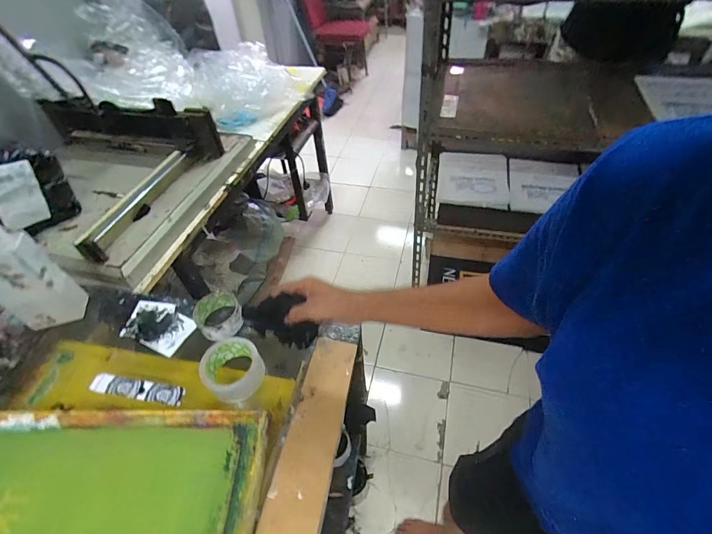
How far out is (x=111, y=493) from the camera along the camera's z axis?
48.5 cm

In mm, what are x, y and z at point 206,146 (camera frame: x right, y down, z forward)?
(-455, -368, 1104)

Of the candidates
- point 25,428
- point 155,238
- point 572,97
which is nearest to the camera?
point 25,428

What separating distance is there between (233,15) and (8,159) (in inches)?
66.39

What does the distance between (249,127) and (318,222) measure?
101.5 cm

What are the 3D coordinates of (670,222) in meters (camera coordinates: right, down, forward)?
(0.232, -0.032, 0.267)

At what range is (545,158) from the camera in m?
1.450

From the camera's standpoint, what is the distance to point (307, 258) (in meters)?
1.853

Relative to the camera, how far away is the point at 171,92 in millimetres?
1153

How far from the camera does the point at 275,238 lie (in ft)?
5.598

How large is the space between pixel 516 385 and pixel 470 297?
3.379 ft

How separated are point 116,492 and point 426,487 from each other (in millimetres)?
967

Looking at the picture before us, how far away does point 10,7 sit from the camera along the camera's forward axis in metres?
1.128

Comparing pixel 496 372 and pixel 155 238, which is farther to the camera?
pixel 496 372

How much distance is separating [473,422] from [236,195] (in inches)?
51.75

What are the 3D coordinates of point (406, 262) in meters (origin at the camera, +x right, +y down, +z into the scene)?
(0.255, -0.023, 1.817)

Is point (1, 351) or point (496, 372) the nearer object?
point (1, 351)

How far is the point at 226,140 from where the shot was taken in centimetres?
115.7

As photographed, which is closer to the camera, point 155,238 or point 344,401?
point 344,401

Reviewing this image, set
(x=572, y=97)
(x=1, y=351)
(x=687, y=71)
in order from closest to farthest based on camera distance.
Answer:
(x=1, y=351) < (x=572, y=97) < (x=687, y=71)

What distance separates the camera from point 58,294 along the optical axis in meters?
0.666

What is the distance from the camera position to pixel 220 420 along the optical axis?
0.542 meters

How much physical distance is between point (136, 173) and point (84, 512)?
0.924 m
